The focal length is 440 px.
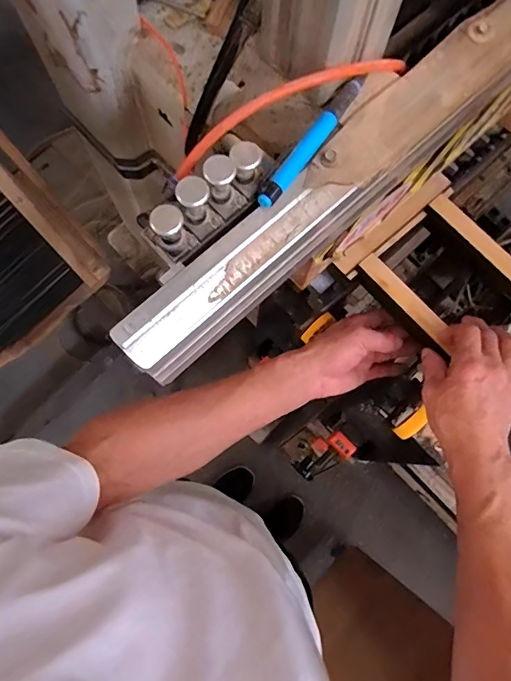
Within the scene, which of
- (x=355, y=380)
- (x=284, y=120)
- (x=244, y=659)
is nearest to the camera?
(x=244, y=659)

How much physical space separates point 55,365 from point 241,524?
4.442ft

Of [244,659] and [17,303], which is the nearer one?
[244,659]

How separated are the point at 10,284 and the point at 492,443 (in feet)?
2.378

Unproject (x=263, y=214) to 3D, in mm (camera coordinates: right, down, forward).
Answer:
(5, -81, 281)

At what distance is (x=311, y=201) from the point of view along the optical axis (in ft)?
0.960

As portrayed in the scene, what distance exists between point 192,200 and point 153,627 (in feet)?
0.781

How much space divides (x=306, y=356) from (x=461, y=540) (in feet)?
0.714

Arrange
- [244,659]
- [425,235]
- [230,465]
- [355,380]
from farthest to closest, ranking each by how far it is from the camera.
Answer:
1. [230,465]
2. [425,235]
3. [355,380]
4. [244,659]

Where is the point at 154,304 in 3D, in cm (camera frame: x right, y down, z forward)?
(-6.2, -2.2, 26.5)

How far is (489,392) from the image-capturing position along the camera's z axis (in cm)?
40.7

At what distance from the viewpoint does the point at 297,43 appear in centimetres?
27.7

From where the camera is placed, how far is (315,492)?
156.3cm

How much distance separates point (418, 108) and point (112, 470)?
38.1cm

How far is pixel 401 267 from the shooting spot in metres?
1.070

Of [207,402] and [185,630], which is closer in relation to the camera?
[185,630]

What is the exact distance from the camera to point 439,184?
52.8cm

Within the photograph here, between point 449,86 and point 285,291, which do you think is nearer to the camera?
point 449,86

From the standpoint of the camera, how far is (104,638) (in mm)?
208

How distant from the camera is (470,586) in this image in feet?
1.200

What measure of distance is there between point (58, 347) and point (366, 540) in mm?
1280

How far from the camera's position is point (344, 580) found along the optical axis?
1222mm

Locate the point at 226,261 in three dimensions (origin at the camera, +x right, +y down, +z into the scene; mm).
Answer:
(-19, -50, 276)
